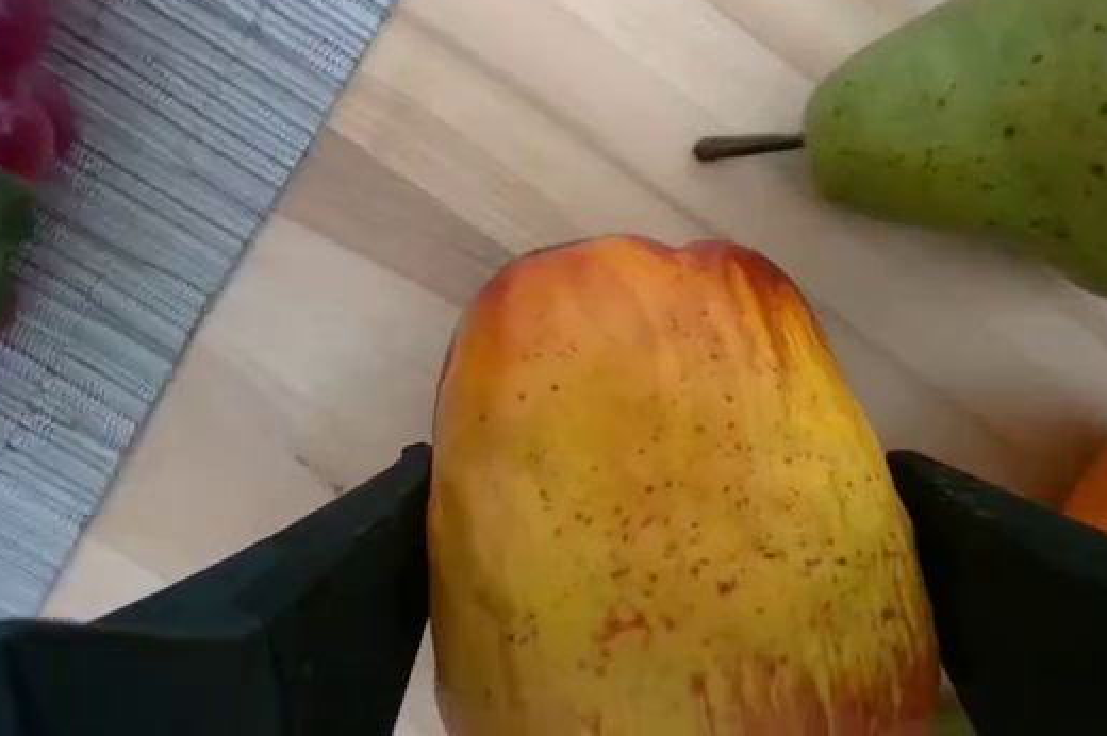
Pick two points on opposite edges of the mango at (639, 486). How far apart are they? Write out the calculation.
Real size ~ 5.8 cm
Edges: (431, 486), (893, 486)
Size in pixels = 893 - 431 = 462 px
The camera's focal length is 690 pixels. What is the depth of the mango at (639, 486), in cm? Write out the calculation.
Depth = focal length * real size / size in pixels = 690 * 5.8 / 462 = 8.7 cm
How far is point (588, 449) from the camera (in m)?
0.080
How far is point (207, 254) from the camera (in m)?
0.132
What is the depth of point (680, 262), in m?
0.093
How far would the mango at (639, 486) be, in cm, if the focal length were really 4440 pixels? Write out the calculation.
Depth = focal length * real size / size in pixels = 4440 * 5.8 / 462 = 55.7 cm
